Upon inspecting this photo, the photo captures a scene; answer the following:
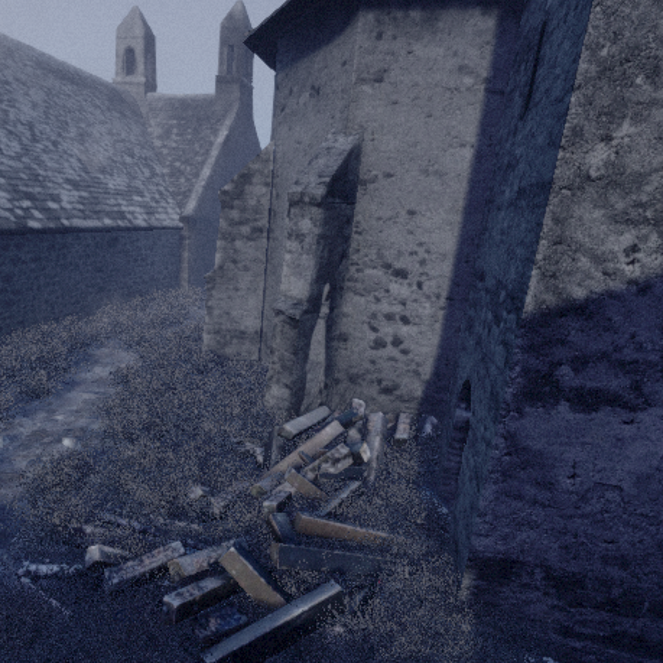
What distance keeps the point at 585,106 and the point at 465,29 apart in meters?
4.66

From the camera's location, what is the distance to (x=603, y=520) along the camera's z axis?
413cm

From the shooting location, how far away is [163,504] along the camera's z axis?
16.8 feet

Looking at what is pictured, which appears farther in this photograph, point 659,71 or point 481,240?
point 481,240

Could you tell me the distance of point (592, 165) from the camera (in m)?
3.62

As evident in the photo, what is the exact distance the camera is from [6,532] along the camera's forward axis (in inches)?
188

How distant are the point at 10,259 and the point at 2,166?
277cm

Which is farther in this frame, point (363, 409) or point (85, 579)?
point (363, 409)

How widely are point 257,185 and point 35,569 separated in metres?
8.33

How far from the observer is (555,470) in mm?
4103

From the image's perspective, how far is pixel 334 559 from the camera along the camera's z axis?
464cm

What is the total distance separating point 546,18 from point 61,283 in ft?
39.4

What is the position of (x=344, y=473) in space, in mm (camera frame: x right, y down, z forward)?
(145, 1959, 6376)

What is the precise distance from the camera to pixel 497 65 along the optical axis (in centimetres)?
727

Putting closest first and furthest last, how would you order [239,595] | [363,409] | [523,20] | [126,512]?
[239,595] < [126,512] < [523,20] < [363,409]

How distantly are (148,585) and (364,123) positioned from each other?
7140 millimetres

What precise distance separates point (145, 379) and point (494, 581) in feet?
24.2

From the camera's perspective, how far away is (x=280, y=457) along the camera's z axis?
22.5 feet

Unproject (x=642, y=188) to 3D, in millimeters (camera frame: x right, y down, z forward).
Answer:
(2187, -1015, 3606)

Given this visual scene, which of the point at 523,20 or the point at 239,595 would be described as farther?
the point at 523,20

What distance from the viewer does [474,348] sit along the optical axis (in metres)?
5.87

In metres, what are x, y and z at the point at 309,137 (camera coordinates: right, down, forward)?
(-0.46, -3.66, 8.88)

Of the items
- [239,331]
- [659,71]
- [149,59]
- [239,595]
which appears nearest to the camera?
[659,71]
